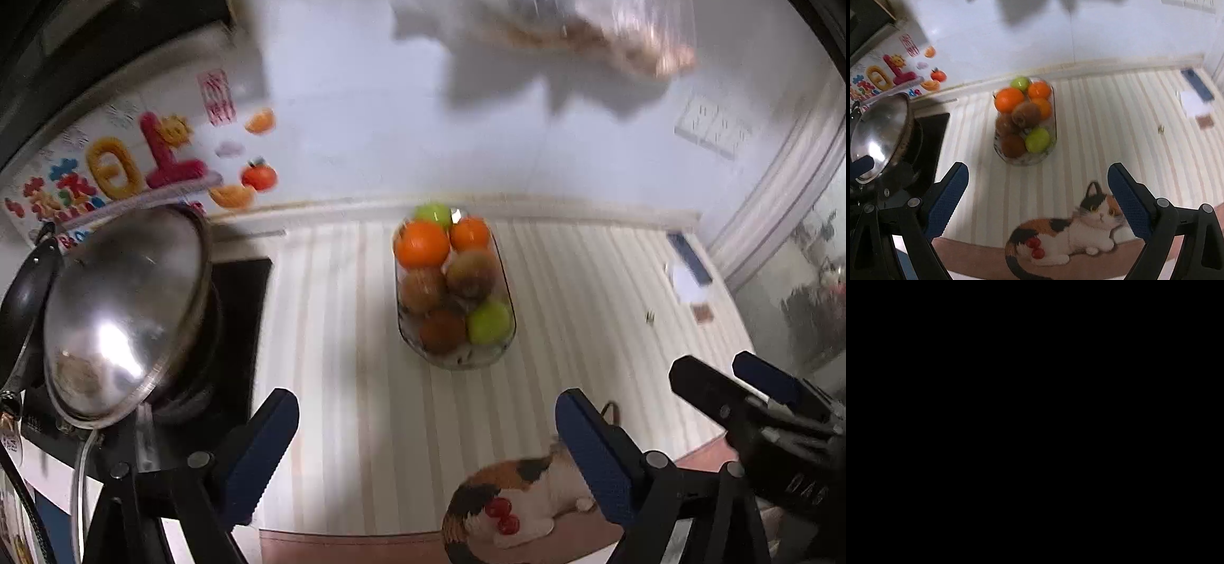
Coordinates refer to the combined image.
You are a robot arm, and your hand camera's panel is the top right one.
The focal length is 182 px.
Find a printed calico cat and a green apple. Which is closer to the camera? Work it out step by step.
Printed calico cat: at (1068, 234), depth ~ 31.1 cm
Green apple: at (1037, 139), depth ~ 39.8 cm
Compare the depths: 31.1 < 39.8
Closer: printed calico cat
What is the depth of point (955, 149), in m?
0.489
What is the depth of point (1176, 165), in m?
0.333
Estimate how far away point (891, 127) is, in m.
0.376
